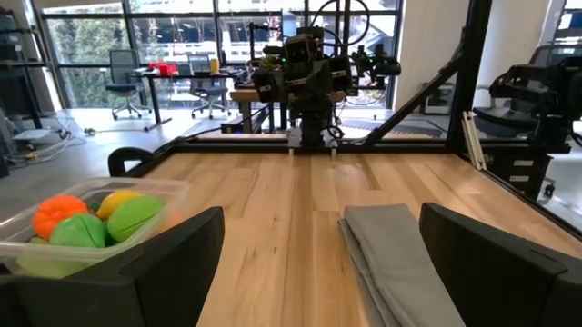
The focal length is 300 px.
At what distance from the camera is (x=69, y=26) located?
430.2cm

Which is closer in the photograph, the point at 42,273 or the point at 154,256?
the point at 154,256

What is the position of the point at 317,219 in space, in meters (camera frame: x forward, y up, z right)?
(0.460, -0.082, 0.037)

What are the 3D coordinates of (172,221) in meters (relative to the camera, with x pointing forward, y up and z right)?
(0.400, -0.074, -0.165)

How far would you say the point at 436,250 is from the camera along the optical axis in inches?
3.72

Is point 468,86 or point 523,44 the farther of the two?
point 523,44

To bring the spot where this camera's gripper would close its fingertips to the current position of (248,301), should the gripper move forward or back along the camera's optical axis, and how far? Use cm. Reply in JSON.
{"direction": "forward", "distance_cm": 20.0}

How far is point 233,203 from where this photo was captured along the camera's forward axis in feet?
1.677

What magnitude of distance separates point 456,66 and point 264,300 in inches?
25.78

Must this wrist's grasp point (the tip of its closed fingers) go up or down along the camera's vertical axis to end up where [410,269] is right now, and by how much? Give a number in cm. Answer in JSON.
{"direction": "down", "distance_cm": 9.6}

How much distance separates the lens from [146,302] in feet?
0.205

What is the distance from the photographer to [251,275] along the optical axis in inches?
13.57

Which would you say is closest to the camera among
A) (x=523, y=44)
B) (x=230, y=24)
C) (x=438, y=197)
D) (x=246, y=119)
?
(x=438, y=197)

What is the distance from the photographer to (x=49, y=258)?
0.930ft

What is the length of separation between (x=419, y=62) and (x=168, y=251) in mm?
5004

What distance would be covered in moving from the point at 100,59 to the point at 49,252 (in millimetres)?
5250

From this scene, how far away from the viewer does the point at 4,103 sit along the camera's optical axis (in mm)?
3377

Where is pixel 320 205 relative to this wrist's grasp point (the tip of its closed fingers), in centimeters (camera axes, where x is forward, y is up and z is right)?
(39.1, -4.7, 3.5)

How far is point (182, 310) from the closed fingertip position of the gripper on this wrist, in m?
0.055

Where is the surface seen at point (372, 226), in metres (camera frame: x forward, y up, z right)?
(0.386, -0.079, 0.103)

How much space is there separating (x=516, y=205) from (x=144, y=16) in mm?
5097

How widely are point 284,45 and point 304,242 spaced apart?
0.380 metres

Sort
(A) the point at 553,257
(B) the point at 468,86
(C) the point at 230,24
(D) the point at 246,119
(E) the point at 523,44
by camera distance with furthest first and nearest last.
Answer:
(C) the point at 230,24
(E) the point at 523,44
(D) the point at 246,119
(B) the point at 468,86
(A) the point at 553,257

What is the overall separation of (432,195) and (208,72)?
4282 millimetres

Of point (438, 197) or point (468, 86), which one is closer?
point (438, 197)

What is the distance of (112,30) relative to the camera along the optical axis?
4.325 meters

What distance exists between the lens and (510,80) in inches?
32.43
